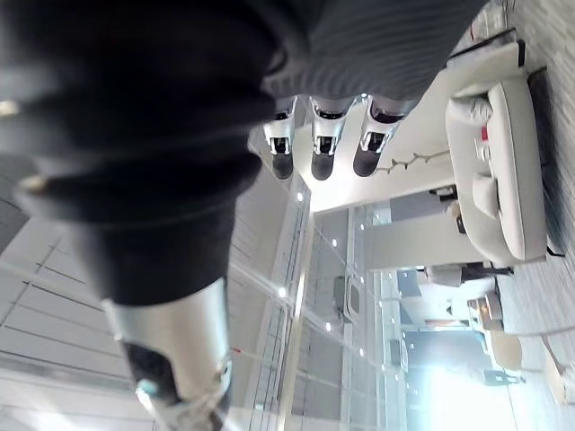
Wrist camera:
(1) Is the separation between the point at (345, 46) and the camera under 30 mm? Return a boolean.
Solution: False
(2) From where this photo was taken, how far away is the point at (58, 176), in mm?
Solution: 52 mm.
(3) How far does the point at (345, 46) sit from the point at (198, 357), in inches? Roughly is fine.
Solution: 3 in.
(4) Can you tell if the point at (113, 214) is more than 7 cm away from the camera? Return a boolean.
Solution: False
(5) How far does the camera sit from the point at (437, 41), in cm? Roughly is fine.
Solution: 7 cm.
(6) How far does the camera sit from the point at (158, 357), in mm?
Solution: 65 mm.
